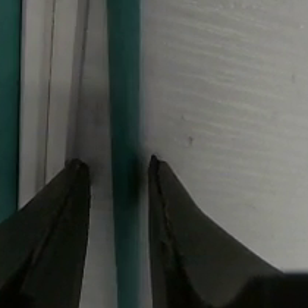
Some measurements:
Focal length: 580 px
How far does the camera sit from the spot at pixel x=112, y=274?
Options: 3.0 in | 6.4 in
6.4 in
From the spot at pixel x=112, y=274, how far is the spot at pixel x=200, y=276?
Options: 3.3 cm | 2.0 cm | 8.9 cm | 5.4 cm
8.9 cm
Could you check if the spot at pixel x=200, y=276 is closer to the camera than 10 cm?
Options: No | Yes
Yes
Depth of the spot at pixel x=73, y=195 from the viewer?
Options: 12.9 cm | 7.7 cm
12.9 cm
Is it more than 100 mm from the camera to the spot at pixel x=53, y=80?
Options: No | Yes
Yes
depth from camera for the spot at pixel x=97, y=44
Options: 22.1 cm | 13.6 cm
13.6 cm
